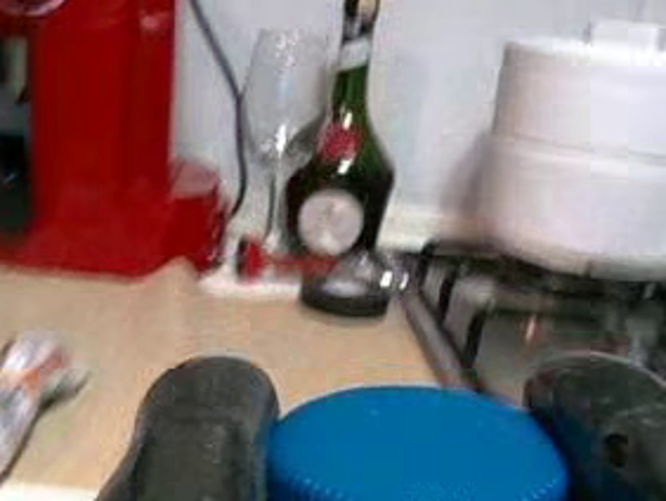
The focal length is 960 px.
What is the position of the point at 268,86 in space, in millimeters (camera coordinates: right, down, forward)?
(-55, -138, 819)

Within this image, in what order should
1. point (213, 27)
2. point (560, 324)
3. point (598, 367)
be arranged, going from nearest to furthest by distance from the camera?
point (598, 367) → point (560, 324) → point (213, 27)

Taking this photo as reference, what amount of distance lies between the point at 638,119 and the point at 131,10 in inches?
15.16

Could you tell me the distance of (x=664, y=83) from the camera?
717 millimetres

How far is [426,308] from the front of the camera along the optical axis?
2.342 feet

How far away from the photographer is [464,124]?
96.0 centimetres

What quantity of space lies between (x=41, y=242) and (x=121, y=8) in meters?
0.184

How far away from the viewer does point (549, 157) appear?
0.746m

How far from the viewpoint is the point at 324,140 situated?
83.2 centimetres

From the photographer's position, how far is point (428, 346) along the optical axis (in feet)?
2.097

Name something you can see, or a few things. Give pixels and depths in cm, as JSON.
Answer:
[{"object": "blue cap", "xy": [412, 499], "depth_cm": 7.9}]

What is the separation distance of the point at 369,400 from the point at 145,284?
640mm

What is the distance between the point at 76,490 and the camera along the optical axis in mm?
401

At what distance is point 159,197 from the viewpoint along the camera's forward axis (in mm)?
740

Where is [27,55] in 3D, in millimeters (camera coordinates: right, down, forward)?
(-228, -144, 718)

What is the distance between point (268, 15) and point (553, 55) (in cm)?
30.1

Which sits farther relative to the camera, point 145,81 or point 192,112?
point 192,112

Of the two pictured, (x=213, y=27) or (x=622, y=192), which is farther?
(x=213, y=27)
